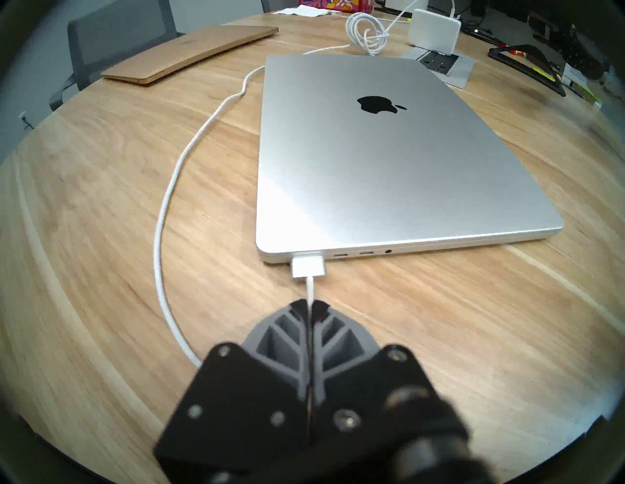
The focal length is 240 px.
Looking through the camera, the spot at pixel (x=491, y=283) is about 13.3 cm away.
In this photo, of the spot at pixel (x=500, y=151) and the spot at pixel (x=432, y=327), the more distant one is the spot at pixel (x=500, y=151).
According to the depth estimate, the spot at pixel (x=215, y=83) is 28.1 cm from the camera.
